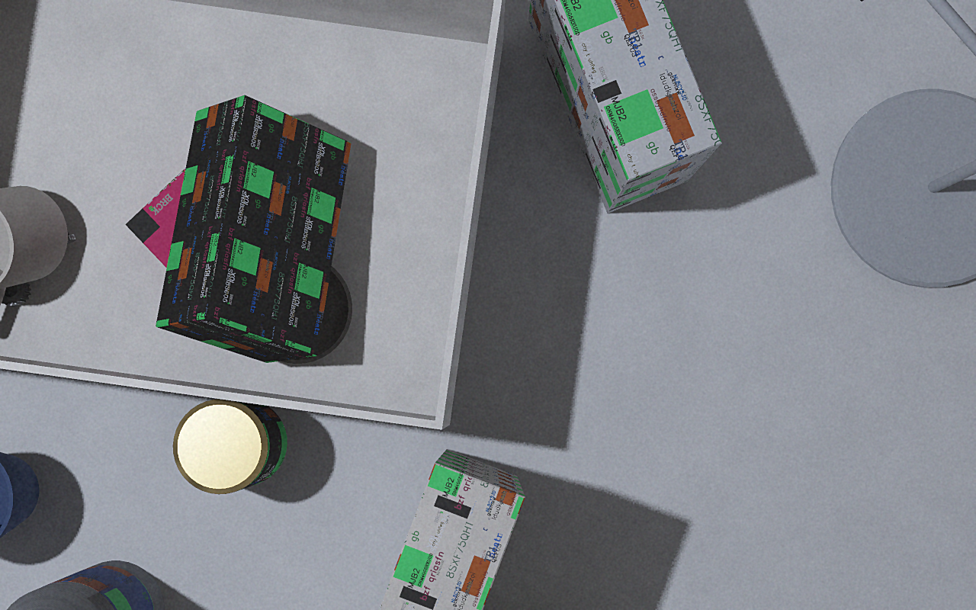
depth reading for the spot at (880, 486): 4 feet
the spot at (659, 252) range from camera: 4 feet
measured depth of the spot at (424, 337): 4 feet
spatial distance the spot at (659, 252) to the box at (255, 232): 1 foot
sensor-to-box at (255, 232) distance: 4 feet
